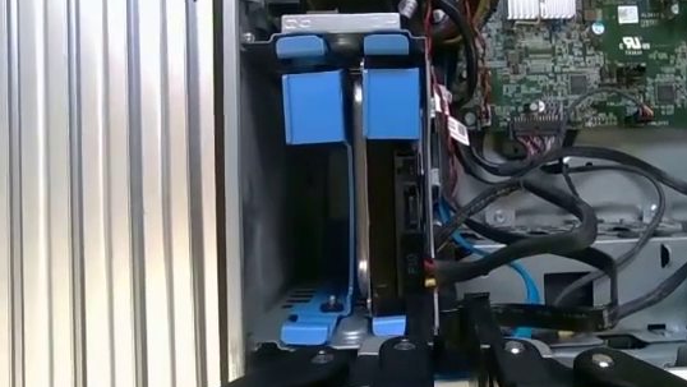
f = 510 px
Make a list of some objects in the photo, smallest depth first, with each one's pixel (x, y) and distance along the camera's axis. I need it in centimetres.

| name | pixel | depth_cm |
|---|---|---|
| blue cable | [533, 295] | 23.9 |
| black cable | [649, 231] | 24.7 |
| black cable | [473, 153] | 32.5 |
| black cable | [464, 155] | 32.9 |

